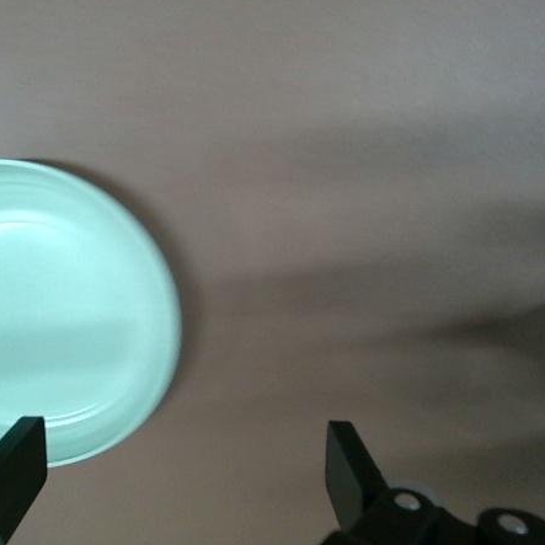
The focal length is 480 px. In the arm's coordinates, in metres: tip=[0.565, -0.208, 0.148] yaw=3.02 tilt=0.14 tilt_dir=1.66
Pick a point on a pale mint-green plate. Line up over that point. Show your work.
Pale mint-green plate: pixel (6, 293)
Spot straight below the gripper: (194, 310)
Gap right in the picture ≈ -0.120 m
Gap up in the picture ≈ 0.016 m
Picture right, in the arm's axes = (cos(yaw), sin(yaw)) = (cos(3.02), sin(3.02)) = (-0.993, 0.121)
Picture up, in the arm's axes = (-sin(yaw), cos(yaw)) = (-0.121, -0.993)
Move = gap right × picture right + gap up × picture up = -0.120 × (-0.993, 0.121) + 0.016 × (-0.121, -0.993) = (0.117, -0.030) m
Target = tip + move = (0.565, -0.208) + (0.117, -0.030) = (0.682, -0.238) m
Length of the move = √(0.117² + (-0.030)²) = 0.121 m
Lined up before the move (within 0.02 m)? 0.121 ≥ 0.02, so no
